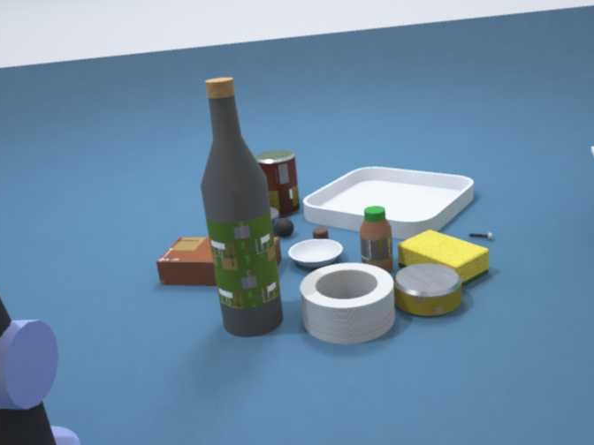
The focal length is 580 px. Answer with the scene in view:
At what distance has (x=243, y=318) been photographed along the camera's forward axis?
695 mm

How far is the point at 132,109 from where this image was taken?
7.673ft

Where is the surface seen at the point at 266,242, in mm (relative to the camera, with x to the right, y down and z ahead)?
(-35, 23, 675)

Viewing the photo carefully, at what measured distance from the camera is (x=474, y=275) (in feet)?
2.539

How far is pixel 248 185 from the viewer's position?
641 mm

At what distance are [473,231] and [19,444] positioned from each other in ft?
2.297

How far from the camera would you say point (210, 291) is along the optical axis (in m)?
0.823

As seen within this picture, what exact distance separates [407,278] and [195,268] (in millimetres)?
302

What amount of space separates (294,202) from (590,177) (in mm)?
566

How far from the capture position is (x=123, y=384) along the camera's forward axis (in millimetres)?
641

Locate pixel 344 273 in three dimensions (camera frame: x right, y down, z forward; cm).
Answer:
(6.0, 6.5, 74.2)

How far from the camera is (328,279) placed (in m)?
0.739

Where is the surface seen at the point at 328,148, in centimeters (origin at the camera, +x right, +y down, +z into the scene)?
(8.0, -18.8, 148.4)

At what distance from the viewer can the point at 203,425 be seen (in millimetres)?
568

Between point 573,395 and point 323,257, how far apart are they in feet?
1.354

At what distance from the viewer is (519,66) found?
242.0cm

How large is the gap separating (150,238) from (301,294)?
1.415ft
